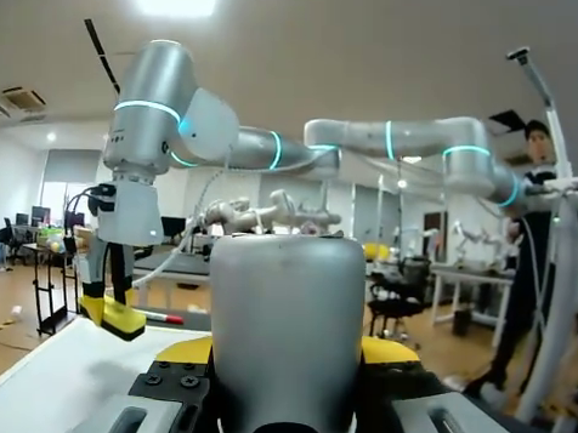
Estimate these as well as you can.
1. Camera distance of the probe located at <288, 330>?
Around 2.6 inches.
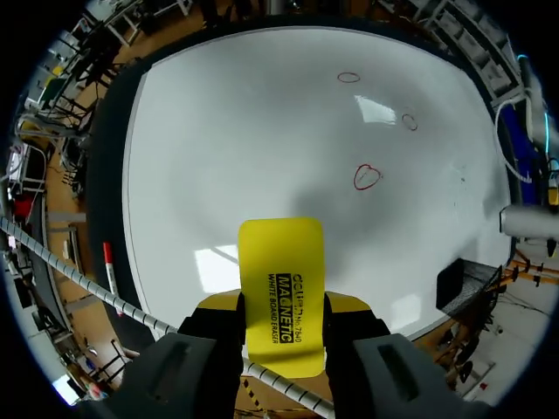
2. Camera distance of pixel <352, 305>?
Around 3.1 inches.
